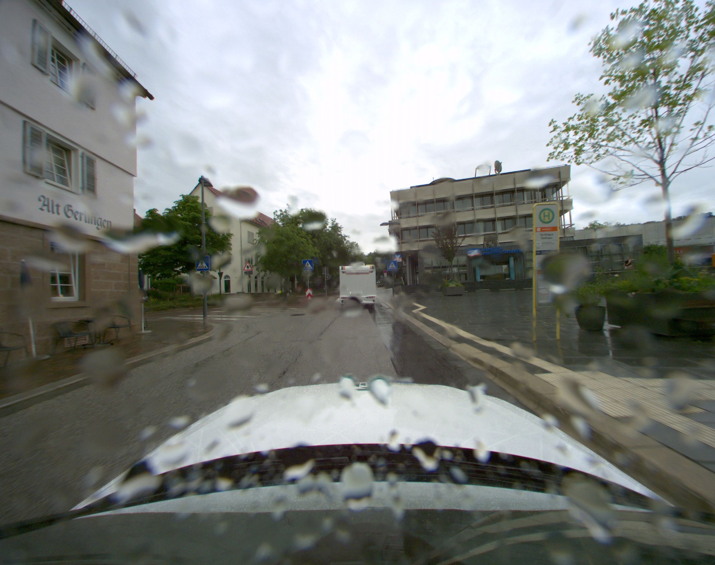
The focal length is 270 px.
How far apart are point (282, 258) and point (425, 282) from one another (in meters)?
17.8

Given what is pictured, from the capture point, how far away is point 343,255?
43.2 meters

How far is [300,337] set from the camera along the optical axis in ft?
25.5

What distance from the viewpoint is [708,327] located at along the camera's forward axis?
17.5 feet

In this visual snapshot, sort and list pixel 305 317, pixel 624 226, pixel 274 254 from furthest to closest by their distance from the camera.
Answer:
pixel 624 226 → pixel 274 254 → pixel 305 317

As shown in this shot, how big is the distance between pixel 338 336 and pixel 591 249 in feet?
108

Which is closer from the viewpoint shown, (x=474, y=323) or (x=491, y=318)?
(x=474, y=323)

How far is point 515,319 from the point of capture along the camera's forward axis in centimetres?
888

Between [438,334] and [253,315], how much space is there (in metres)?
10.3

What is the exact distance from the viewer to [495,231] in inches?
1384

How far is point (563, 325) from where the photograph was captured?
7292 millimetres

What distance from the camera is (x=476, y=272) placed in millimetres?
32179

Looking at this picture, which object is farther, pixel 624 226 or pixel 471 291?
pixel 624 226

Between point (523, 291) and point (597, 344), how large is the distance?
234 centimetres

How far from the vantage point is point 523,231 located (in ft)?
114

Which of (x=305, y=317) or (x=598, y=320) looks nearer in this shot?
(x=598, y=320)

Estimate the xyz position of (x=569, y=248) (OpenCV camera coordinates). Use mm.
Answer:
(22486, -3446, 29072)

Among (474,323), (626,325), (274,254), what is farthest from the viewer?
(274,254)

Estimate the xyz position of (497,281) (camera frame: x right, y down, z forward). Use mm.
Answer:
(13078, 72, 25993)

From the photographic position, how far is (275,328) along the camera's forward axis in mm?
9390

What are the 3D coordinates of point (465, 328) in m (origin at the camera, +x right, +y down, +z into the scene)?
(3.02, 1.40, 7.85)

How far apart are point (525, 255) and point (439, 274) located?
944 cm

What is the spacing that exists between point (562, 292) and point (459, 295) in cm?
1552
